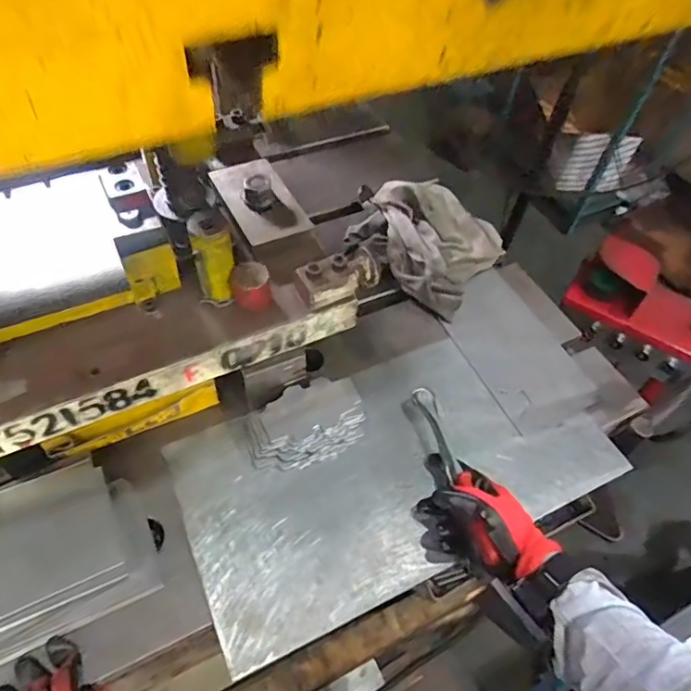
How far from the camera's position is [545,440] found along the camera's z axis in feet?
2.231

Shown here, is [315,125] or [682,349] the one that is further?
[682,349]

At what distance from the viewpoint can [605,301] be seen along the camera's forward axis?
114.9 centimetres

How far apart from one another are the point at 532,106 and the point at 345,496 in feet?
7.120

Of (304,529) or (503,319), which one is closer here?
(304,529)

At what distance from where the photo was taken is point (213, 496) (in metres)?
0.609

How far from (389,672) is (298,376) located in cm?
92.6

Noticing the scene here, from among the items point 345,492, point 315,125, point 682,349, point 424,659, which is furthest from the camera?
point 424,659

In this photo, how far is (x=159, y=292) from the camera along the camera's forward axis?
1.957 feet

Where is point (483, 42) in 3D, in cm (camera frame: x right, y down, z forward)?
(7.1, -15.6, 28.0)

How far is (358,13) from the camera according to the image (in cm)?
23.9

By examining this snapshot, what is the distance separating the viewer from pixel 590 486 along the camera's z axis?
0.634 m

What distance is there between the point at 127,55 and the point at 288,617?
1.649 feet

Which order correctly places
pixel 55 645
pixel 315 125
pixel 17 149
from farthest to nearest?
pixel 315 125, pixel 55 645, pixel 17 149

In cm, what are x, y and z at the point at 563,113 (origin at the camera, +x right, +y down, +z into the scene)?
(58.7, -62.5, 146.5)

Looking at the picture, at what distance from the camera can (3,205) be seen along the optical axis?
21.92 inches

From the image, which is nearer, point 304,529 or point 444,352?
point 304,529

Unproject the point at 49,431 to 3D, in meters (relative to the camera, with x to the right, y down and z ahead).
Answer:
(-0.294, 0.085, 0.540)

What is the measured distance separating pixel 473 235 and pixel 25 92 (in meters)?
0.724

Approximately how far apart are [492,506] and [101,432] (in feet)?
1.401

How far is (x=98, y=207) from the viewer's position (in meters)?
0.561

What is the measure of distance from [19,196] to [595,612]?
2.208ft

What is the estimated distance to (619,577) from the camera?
172.4cm
